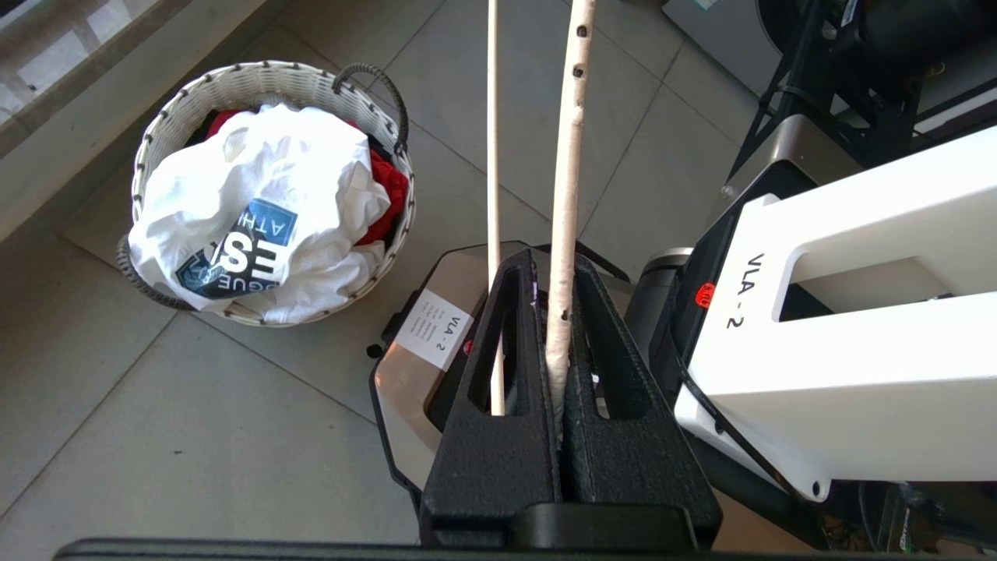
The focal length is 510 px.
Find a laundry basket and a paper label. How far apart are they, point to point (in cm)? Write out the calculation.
Laundry basket: at (234, 84), depth ≈ 71.9 cm
Paper label: at (438, 322), depth ≈ 81.9 cm
Gap across the image ≈ 44.6 cm
Depth gap = 81.9 - 71.9 = 10.0 cm
Total distance = sqrt(gap across the image^2 + depth gap^2) = sqrt(44.6^2 + 10.0^2) = 45.7 cm
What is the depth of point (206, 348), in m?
0.912
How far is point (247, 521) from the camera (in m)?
0.882
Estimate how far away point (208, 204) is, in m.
0.588
